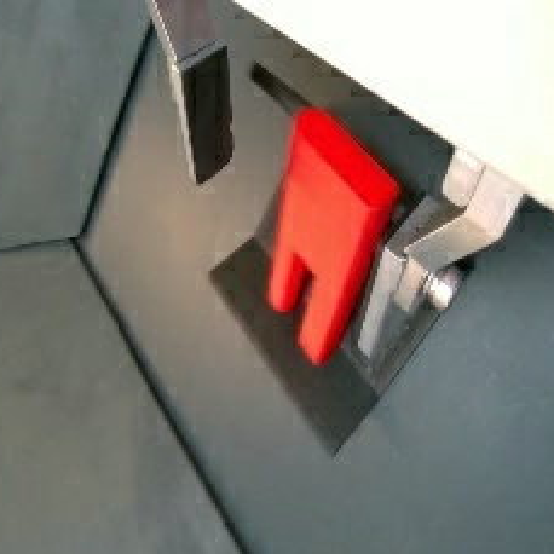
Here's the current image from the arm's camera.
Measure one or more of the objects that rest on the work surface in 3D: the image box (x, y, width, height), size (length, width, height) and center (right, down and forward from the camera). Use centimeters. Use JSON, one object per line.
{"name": "red plastic block", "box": [269, 109, 130, 256], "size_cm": [8.9, 5.2, 8.1], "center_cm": [2.6, -0.4, 20.6]}

